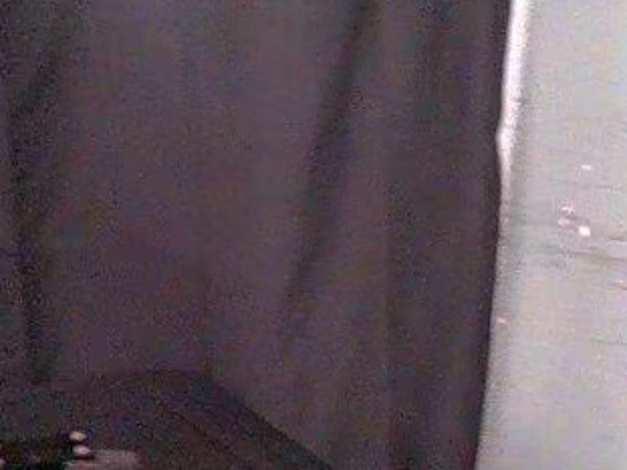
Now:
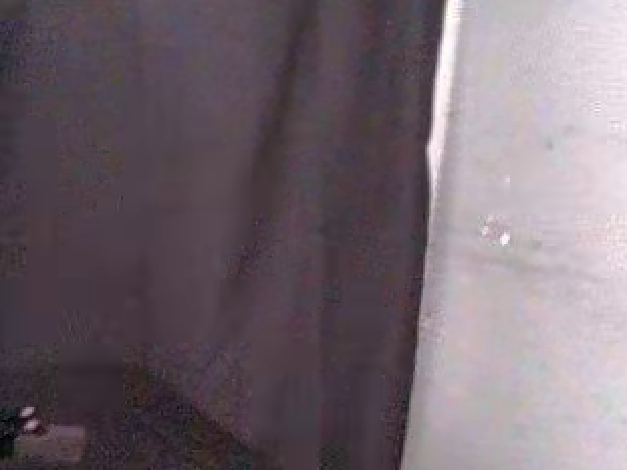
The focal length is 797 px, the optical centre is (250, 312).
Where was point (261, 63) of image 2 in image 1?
[318, 54]
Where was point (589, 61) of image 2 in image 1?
out of view
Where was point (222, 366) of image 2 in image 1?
[285, 369]
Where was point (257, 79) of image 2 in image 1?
[314, 71]
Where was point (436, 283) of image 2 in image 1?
[509, 278]
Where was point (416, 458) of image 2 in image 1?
[491, 463]
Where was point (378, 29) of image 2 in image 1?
[441, 12]
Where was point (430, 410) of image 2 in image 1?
[505, 412]
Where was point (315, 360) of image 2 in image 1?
[382, 361]
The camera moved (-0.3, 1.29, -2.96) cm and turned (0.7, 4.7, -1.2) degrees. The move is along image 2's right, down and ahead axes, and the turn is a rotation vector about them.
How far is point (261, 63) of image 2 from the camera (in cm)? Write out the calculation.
Same point in image 1: (318, 54)
Lens distortion: small
Without the rotation = (318, 54) rotated by (-0.7, -4.7, 1.2) degrees = (258, 66)
Disparity in x = 258 - 261 = -3 px, too small to triangulate
Depth ≈ 81.9 cm
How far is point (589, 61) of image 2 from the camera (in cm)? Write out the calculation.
Same point in image 1: out of view, so can't triangulate
Depth ≈ 72.0 cm
